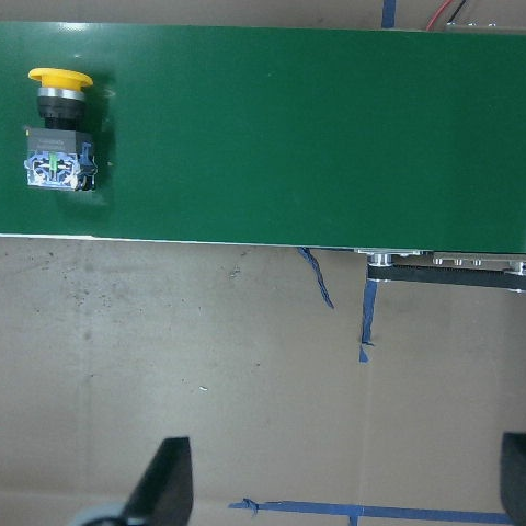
(1) If I want the fingers aimed exactly at the yellow cap, how do I shift them without going forward in cm? Round it.
Solution: Left by 18 cm, then up by 16 cm.
(2) How far forward is the yellow cap, measured from the fingertips along where the gripper points in cm? Round it.
Solution: 20 cm.
